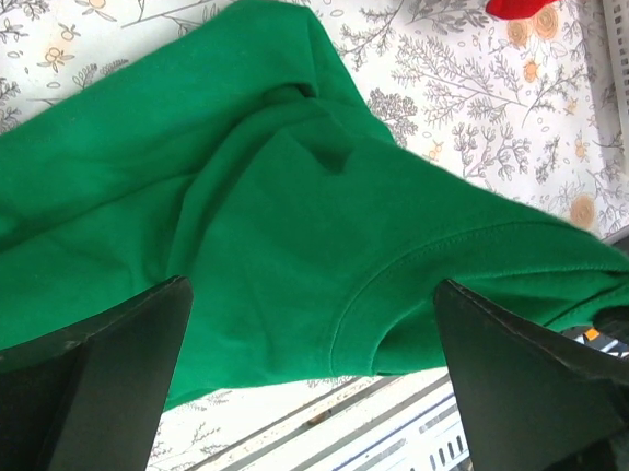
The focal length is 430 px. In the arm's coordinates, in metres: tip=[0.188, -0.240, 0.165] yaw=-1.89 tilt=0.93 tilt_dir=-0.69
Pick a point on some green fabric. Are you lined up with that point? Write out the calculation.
Green fabric: at (230, 162)
Where the gripper would land if lowered vertically: (253, 271)
Offset right in the picture ≈ 0.002 m
Offset up in the picture ≈ 0.058 m
Picture right, in the arm's axes = (cos(yaw), sin(yaw)) = (cos(-1.89), sin(-1.89)) = (-0.314, -0.949)
Picture up, in the arm's axes = (-sin(yaw), cos(yaw)) = (0.949, -0.314)
Move = offset right × picture right + offset up × picture up = 0.002 × (-0.314, -0.949) + 0.058 × (0.949, -0.314) = (0.054, -0.020) m
Target = tip + move = (0.188, -0.240) + (0.054, -0.020) = (0.242, -0.260) m
Length of the move = √(0.054² + (-0.020)²) = 0.058 m
Lined up (within 0.02 m)? 0.058 ≥ 0.02, so no
